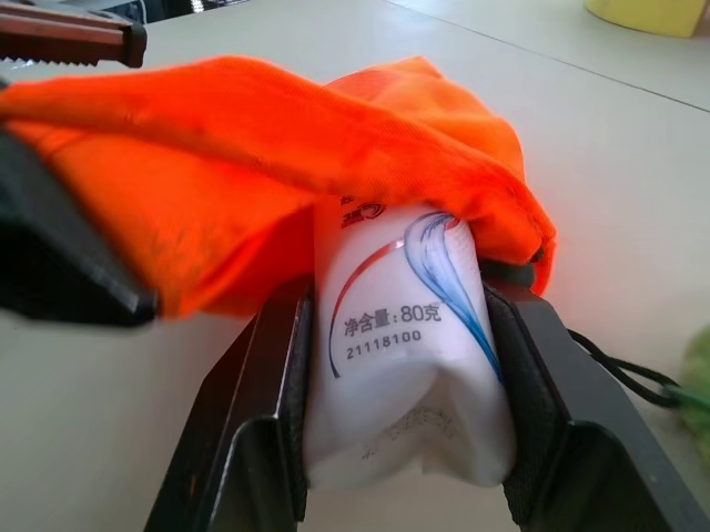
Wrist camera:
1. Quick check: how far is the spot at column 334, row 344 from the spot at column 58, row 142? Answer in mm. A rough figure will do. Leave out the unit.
49
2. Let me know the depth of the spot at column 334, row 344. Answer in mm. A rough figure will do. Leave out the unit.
66
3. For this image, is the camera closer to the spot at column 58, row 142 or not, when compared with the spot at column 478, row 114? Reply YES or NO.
YES
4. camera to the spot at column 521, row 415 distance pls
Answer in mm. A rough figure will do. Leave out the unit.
62
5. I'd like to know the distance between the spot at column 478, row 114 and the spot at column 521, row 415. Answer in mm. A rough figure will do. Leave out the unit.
81
